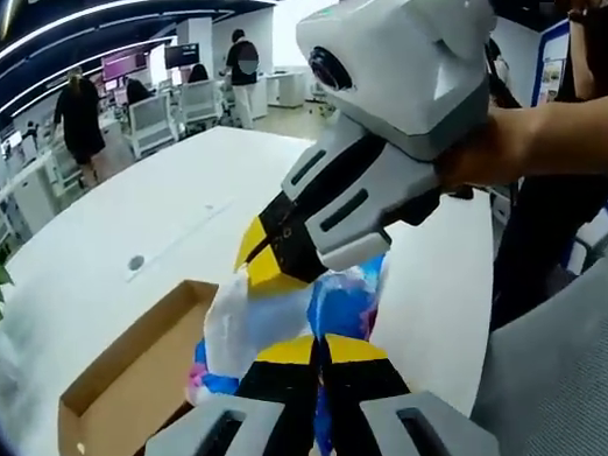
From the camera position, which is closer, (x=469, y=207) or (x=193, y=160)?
(x=469, y=207)

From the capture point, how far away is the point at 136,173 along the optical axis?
733 millimetres

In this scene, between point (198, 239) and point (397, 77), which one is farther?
point (198, 239)

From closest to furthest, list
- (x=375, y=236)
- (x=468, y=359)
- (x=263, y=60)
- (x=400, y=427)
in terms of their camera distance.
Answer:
(x=400, y=427) < (x=375, y=236) < (x=468, y=359) < (x=263, y=60)

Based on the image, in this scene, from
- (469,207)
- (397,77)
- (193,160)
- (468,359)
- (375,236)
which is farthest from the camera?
(193,160)

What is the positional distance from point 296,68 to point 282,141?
15.691 ft

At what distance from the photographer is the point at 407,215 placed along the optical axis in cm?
10.3

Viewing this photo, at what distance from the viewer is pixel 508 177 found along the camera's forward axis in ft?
0.310

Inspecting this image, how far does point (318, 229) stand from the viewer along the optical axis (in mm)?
114

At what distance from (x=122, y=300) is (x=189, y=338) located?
0.595 ft

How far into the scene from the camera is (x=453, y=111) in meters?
0.066

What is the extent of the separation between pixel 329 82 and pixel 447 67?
4.6cm

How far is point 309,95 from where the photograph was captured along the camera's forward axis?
4579 millimetres

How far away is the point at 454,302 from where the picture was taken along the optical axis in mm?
324

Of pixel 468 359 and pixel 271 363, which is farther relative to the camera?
pixel 468 359

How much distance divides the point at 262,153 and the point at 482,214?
0.679 metres

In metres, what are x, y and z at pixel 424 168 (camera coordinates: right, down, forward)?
(0.047, -0.023, 0.086)

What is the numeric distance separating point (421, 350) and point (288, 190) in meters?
0.280

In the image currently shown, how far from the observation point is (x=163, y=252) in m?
0.429

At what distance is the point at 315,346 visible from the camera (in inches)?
3.96

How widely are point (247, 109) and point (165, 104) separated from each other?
156.8cm

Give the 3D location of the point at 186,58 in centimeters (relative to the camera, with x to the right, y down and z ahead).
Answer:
(-178.6, -246.7, 270.7)

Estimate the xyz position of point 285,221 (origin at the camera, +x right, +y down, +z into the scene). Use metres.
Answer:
(-0.010, -0.004, 0.134)
